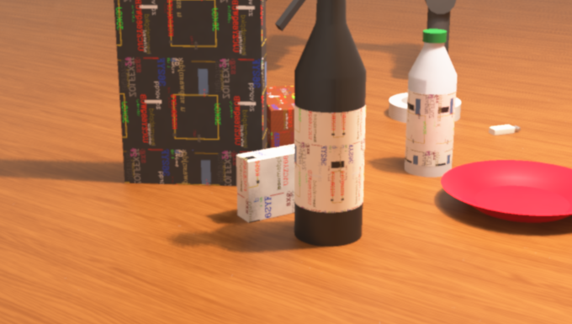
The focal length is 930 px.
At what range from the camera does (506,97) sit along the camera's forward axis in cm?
162.2

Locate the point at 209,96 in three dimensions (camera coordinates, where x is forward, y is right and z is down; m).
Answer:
(1.157, -0.095, -0.082)

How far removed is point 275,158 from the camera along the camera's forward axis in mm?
1068

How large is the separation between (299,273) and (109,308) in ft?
0.641

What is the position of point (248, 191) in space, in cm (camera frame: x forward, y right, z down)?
(106.1, -4.3, 3.4)

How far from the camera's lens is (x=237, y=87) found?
1150mm

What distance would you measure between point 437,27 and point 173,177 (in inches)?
26.15

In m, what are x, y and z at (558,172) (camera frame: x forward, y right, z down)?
(1.182, 0.344, 0.014)

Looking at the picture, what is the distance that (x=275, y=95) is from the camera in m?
1.319

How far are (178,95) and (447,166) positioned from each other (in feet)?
1.192

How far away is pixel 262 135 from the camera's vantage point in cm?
116.7

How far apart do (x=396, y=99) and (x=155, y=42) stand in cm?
50.5

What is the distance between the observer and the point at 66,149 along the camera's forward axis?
1343 mm

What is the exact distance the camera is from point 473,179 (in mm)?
1179

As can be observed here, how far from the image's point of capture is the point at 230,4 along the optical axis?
1118 mm

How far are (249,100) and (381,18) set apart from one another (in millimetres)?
1309

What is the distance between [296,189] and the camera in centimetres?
101.5

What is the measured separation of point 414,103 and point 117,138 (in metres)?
0.461
